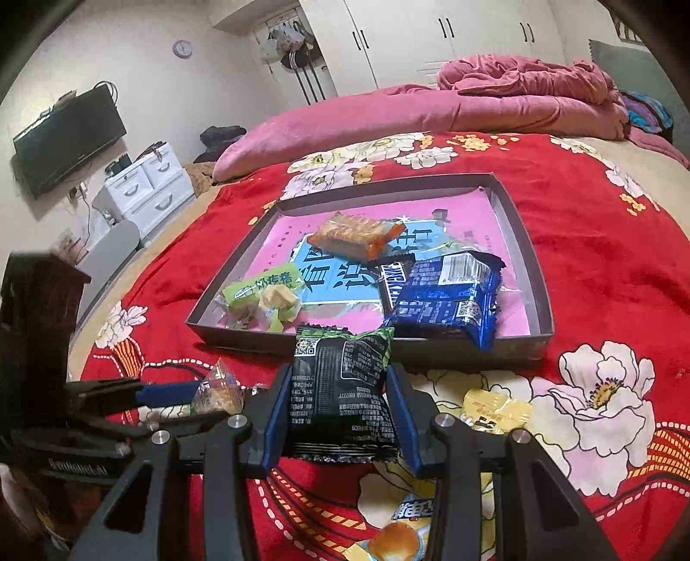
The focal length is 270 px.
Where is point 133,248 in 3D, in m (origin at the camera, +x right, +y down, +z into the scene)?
(-1.093, -0.282, 1.045)

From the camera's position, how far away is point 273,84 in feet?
7.871

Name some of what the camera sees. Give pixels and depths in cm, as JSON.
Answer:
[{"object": "orange cracker pack", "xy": [354, 233], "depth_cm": 24.2}, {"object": "black snack pack", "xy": [340, 388], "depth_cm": 9.8}, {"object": "yellow sweet", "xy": [495, 409], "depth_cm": 11.4}]

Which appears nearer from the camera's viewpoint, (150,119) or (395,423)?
(395,423)

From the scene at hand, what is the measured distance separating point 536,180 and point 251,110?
3.055 meters

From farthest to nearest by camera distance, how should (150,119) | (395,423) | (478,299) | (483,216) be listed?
(150,119) → (483,216) → (478,299) → (395,423)

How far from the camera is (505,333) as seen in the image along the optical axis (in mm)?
153

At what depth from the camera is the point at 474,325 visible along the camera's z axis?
0.395ft

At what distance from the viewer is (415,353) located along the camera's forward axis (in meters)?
0.153

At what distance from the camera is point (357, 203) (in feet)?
1.080

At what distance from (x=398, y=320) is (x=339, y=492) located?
10.6 centimetres

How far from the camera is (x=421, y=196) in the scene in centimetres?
29.7

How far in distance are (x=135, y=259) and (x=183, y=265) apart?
99.5 centimetres

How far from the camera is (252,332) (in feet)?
0.623

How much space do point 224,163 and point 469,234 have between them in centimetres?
83.4

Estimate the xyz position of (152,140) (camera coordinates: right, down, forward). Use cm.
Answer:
(-144.2, -123.5, 134.0)

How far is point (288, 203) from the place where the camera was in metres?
0.360

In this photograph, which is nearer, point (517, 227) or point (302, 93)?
point (517, 227)
